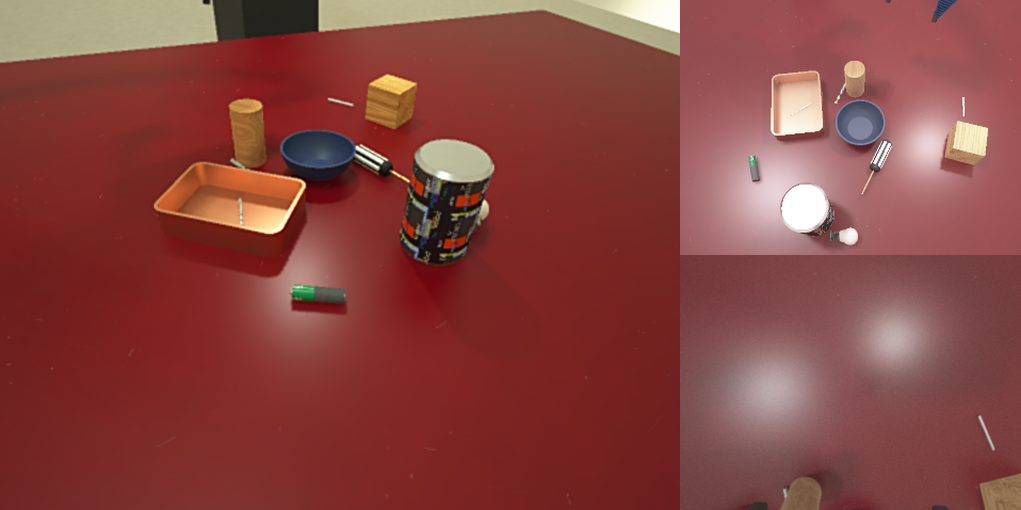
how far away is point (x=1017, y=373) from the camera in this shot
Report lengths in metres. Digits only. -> 0.277
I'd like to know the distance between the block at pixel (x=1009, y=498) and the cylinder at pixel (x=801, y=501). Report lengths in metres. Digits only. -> 0.227
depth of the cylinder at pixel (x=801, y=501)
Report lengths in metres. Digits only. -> 0.249
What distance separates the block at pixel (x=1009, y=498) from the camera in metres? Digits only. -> 0.262
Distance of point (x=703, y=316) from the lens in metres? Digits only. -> 0.266
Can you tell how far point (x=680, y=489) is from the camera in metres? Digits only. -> 0.296
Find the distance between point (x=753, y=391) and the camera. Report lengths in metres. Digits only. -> 0.279
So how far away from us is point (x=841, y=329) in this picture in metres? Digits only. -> 0.269
